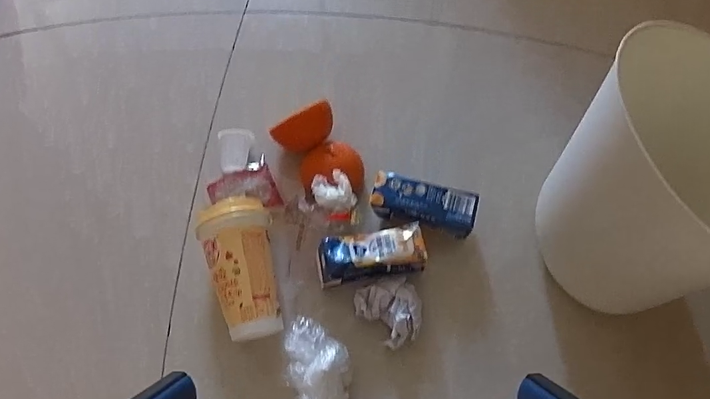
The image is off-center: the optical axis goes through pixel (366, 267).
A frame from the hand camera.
Estimate the camera-relative 3D coordinates of the yellow cup. Units: inches. Axes: x right, y down, z forward.
(-4.6, 0.5, 19.2)
Where is the grey paper ball located with respect to the camera? Answer as x, y, z in inches, with axes x right, y down, z forward.
(1.3, 2.0, 20.1)
